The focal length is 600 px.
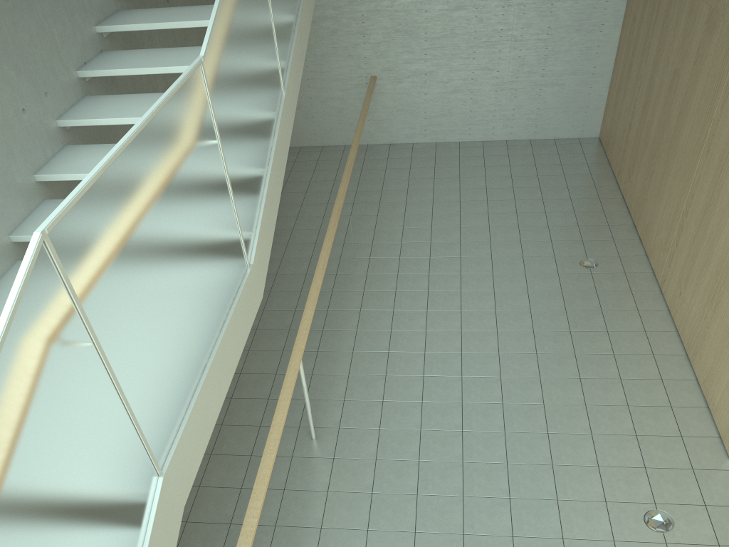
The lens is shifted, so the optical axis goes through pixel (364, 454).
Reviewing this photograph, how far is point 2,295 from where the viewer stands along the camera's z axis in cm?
348

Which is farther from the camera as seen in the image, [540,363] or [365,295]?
[365,295]

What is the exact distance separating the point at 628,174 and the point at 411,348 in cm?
371

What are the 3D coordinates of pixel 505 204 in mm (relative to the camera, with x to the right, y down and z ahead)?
(1662, -2960, 7149)

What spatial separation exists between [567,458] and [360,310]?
2.55 m

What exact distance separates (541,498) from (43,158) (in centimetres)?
403

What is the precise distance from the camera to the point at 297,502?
170 inches

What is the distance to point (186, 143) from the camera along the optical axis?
8.29 feet

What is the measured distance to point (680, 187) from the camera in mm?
5366

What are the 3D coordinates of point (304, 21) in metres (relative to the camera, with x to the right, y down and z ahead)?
(-0.44, -3.18, 4.44)

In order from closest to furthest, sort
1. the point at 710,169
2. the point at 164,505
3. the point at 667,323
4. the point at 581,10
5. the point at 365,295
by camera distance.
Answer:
the point at 164,505
the point at 710,169
the point at 667,323
the point at 365,295
the point at 581,10

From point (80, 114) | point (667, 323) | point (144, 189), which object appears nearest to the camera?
point (144, 189)

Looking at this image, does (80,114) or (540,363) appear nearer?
(80,114)

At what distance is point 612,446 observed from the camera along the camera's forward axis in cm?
448

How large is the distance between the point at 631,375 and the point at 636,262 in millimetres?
1802

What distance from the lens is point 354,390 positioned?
5.10 metres

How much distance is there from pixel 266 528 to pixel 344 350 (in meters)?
2.00

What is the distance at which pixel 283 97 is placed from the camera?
396 cm

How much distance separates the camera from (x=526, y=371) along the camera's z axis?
5117 mm

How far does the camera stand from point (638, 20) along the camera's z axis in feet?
21.9

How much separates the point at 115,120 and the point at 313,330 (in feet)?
7.55

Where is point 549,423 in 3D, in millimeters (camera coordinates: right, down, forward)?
(1438, -242, 4689)

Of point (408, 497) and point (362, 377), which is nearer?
point (408, 497)
